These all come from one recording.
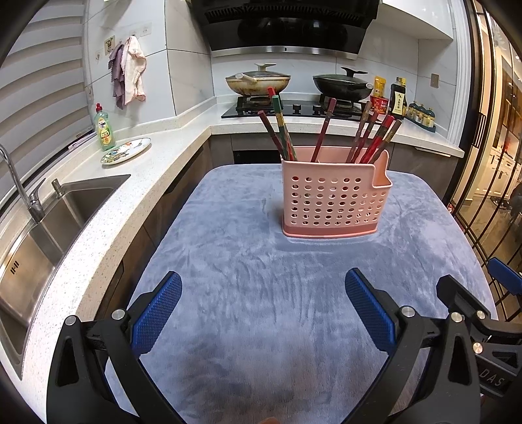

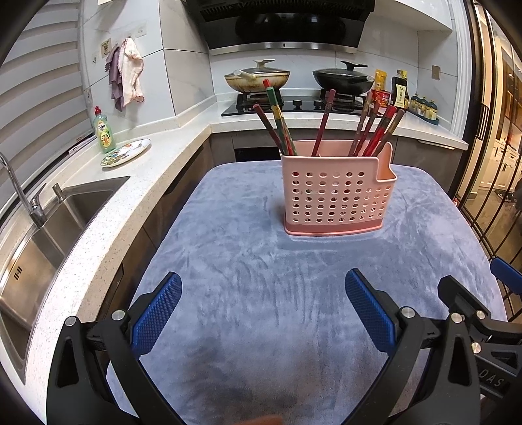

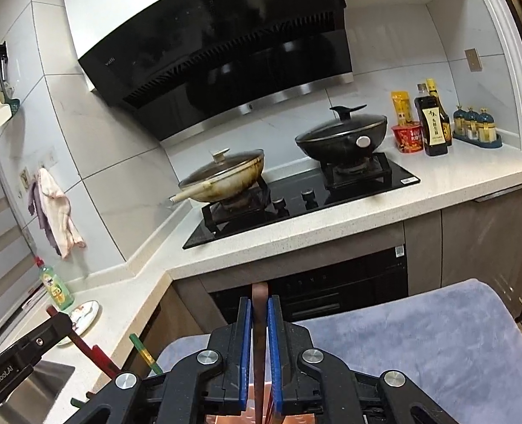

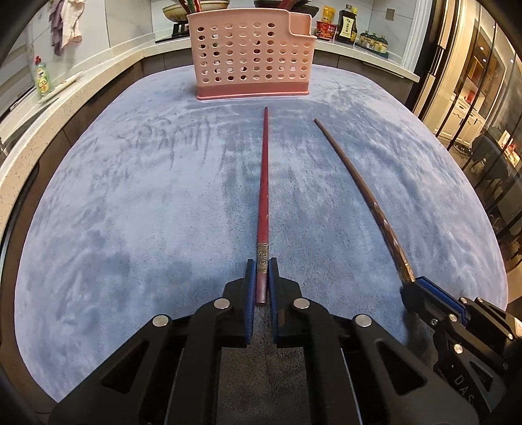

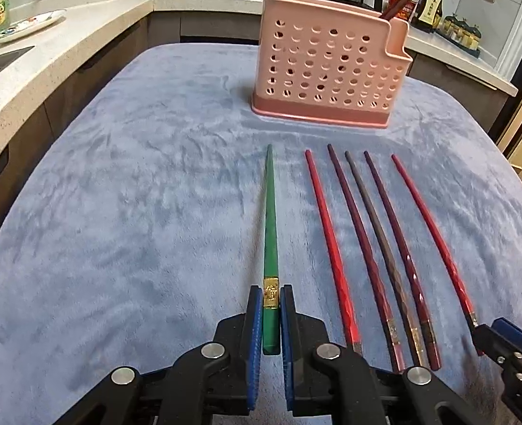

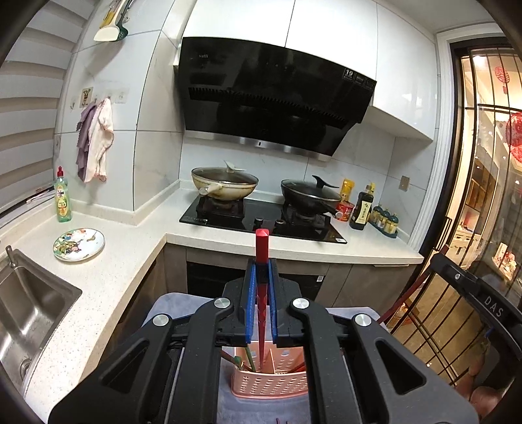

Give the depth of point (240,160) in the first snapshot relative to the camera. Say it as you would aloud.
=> eighty-four centimetres
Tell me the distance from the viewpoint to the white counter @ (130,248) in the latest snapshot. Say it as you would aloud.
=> fifty-four centimetres
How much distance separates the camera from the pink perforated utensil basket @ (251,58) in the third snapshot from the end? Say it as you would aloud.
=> twenty-two centimetres
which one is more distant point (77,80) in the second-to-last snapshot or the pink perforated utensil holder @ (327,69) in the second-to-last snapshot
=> point (77,80) in the second-to-last snapshot
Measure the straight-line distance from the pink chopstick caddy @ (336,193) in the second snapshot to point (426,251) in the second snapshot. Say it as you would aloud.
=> twenty-one centimetres
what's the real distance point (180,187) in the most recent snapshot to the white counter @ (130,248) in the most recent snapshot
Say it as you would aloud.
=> seventy-three centimetres
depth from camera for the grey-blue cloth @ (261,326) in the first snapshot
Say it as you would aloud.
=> twenty-three centimetres
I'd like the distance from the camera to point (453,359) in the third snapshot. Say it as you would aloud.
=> twenty-five centimetres
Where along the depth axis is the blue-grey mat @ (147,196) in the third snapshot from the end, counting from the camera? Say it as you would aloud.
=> sixteen centimetres
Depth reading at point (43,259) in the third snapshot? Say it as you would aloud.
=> eighty-three centimetres
